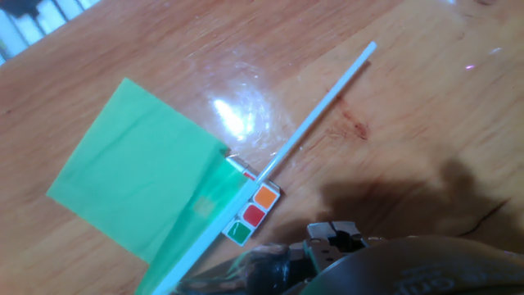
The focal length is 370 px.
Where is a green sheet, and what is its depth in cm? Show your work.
Position in the image: (146, 156)
Edge pixels: (110, 237), (190, 120)
Apparent size = sqrt((190 - 110)^2 + (237 - 120)^2) = 142 px
Real size ≈ 13.8 cm
Depth = focal length * real size / apparent size = 370 * 13.8 / 142 = 36.0 cm
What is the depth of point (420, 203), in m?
0.360
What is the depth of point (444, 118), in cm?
36.0
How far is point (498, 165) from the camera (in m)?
0.359
